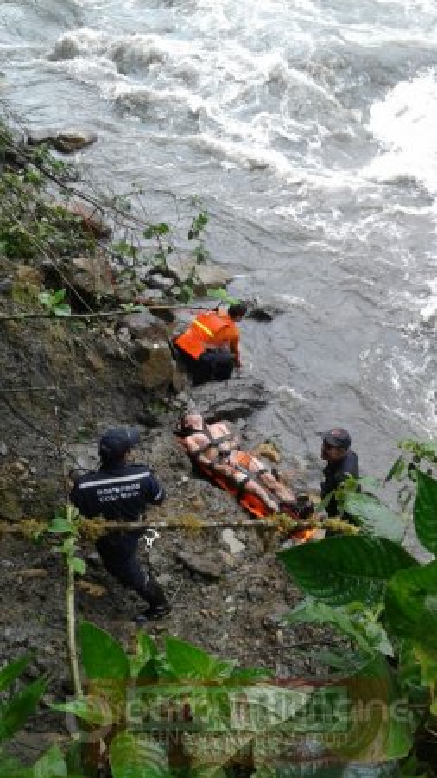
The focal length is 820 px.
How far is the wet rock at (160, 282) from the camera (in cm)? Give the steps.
Edge pixels: (146, 278), (174, 287)
True size ≈ 32.0 cm
Apparent size = √((174 − 146)² + (287 − 278)²) = 29 px
Depth = focal length × true size ÷ apparent size = 820 × 32.0 ÷ 29 = 904.8 cm
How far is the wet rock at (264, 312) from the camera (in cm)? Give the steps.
Edge pixels: (248, 312), (280, 314)
True size ≈ 36.5 cm
Apparent size = √((280 − 248)² + (314 − 312)²) = 32 px
Depth = focal length × true size ÷ apparent size = 820 × 36.5 ÷ 32 = 935.3 cm
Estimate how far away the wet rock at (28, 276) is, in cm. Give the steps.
Edge pixels: (15, 276), (42, 276)
True size ≈ 20.7 cm
Apparent size = 42 − 15 = 27 px
Depth = focal length × true size ÷ apparent size = 820 × 20.7 ÷ 27 = 628.7 cm
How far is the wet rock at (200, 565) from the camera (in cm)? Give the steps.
Edge pixels: (175, 556), (221, 575)
True size ≈ 30.2 cm
Apparent size = √((221 − 175)² + (575 − 556)²) = 50 px
Depth = focal length × true size ÷ apparent size = 820 × 30.2 ÷ 50 = 495.3 cm
